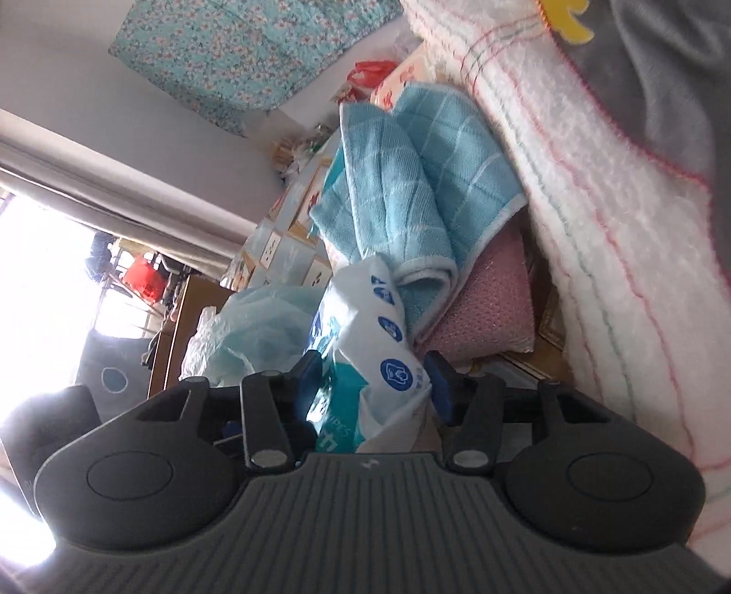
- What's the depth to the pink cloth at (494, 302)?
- About 6.5 inches
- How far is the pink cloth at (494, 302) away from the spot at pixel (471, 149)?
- About 3.3 inches
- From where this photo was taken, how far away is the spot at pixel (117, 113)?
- About 55.2 inches
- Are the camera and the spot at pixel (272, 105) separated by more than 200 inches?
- No
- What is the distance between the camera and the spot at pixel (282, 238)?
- About 19.0 inches
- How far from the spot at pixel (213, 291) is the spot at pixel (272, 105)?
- About 71.5 inches
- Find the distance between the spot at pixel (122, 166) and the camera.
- About 55.5 inches
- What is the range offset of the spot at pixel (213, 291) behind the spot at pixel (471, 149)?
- About 12.7 inches
